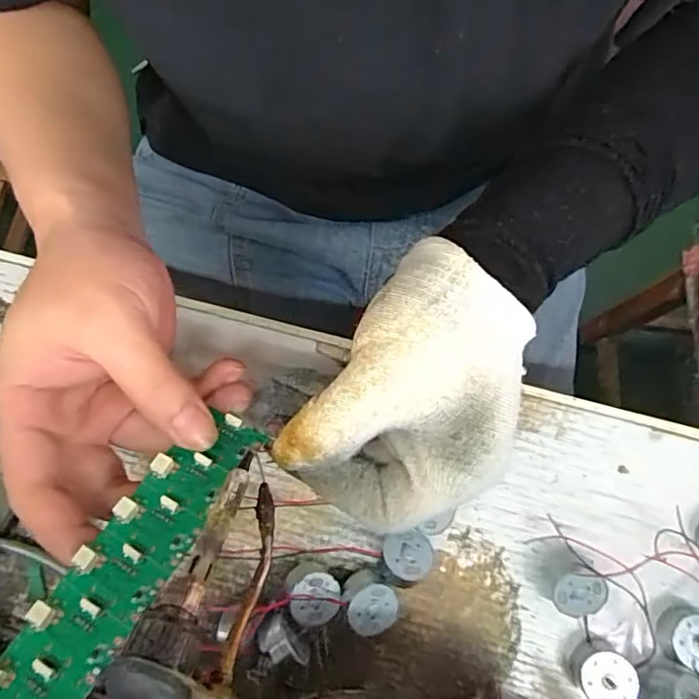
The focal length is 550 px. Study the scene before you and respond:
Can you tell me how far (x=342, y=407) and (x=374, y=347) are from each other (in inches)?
0.97

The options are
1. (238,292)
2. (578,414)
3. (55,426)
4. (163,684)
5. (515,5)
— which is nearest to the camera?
(163,684)

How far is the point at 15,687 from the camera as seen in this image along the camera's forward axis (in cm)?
16.9

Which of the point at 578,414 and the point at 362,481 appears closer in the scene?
the point at 362,481

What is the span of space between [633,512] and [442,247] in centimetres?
17.0

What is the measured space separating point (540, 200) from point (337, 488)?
0.138 meters

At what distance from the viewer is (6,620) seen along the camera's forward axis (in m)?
0.259

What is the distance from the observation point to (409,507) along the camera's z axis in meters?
0.213

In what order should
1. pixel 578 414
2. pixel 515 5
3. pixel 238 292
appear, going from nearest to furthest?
pixel 515 5
pixel 578 414
pixel 238 292

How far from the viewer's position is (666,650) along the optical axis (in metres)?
0.261

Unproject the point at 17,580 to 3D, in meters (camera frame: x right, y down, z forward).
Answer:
(-0.161, 0.111, 0.263)

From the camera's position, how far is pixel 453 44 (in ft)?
0.871

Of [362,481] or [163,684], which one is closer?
[163,684]

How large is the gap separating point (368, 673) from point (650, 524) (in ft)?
0.494

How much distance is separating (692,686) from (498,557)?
0.089 m

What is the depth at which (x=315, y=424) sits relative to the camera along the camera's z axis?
19.3 cm

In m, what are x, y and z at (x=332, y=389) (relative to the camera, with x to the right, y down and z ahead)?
(-0.007, 0.014, 0.196)

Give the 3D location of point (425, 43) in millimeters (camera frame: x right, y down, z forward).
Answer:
(37, -152, 270)

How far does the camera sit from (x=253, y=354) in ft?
0.965

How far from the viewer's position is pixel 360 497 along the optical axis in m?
0.215

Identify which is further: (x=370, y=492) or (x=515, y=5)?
(x=515, y=5)

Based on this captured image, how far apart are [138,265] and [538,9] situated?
21.0cm

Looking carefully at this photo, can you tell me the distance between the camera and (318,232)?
0.413 m
